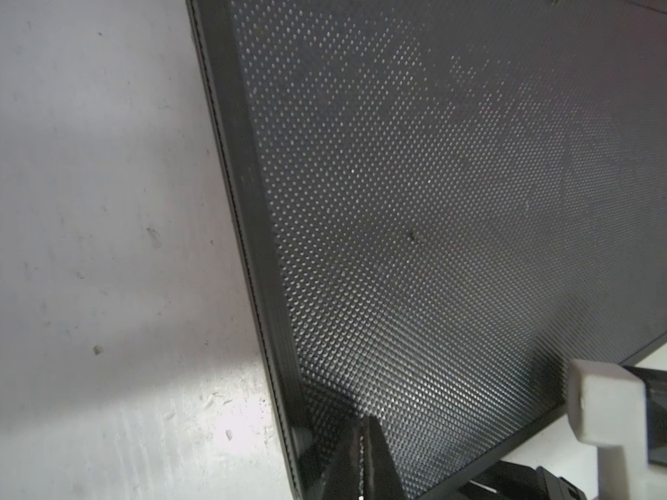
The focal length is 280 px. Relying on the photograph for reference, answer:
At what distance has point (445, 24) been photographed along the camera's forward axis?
0.115 meters

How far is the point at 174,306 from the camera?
12.6 cm

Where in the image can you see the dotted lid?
(465, 196)

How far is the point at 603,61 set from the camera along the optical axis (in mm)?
157

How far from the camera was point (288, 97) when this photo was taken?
0.308 feet

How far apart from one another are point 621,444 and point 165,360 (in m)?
0.211

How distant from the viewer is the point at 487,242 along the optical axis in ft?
0.422

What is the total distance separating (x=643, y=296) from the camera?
177mm

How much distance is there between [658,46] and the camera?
178mm

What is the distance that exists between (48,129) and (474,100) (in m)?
0.173

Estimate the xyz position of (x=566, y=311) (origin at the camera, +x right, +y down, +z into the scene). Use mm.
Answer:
(125, 31, 150)

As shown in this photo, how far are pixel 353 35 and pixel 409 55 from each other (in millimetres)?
24

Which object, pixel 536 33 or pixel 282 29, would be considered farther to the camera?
pixel 536 33

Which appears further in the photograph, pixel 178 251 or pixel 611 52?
pixel 611 52

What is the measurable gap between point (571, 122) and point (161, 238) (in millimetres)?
211

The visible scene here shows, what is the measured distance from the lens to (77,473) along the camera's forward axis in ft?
0.373

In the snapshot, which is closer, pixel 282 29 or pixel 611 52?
pixel 282 29

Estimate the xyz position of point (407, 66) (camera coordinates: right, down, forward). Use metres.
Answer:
(0.028, -0.066, 0.108)
